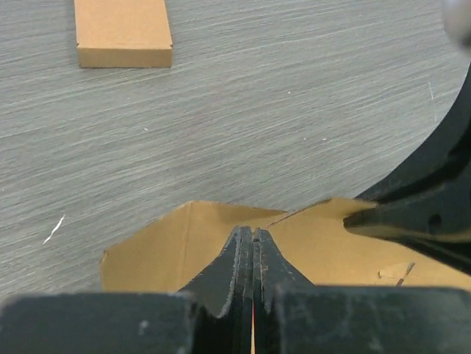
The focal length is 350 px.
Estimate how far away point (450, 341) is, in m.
0.03
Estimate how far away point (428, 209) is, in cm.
13.1
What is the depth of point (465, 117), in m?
0.11
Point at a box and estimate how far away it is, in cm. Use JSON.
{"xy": [120, 15], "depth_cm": 32.1}
